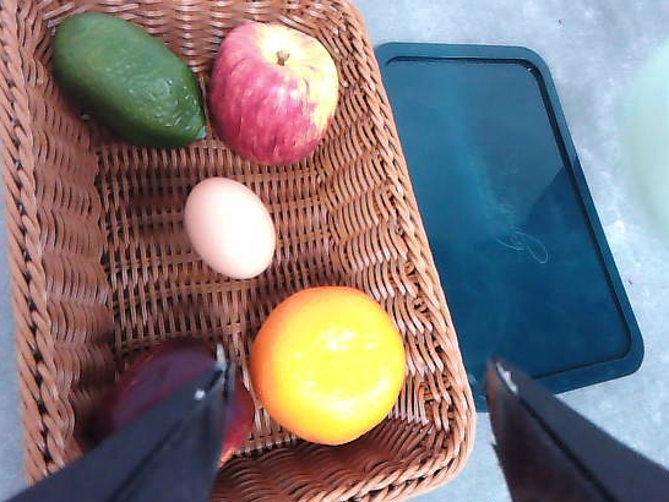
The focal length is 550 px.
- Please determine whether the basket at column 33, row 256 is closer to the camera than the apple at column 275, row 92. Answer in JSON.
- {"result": true}
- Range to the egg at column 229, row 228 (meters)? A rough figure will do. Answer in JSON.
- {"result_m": 0.29}
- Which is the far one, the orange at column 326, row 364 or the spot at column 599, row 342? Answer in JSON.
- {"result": "spot at column 599, row 342"}
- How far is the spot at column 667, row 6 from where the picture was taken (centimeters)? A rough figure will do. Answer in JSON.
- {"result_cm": 55}
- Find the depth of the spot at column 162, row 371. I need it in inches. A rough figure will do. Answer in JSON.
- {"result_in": 10}
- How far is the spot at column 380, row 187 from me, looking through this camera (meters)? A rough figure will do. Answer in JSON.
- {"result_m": 0.32}
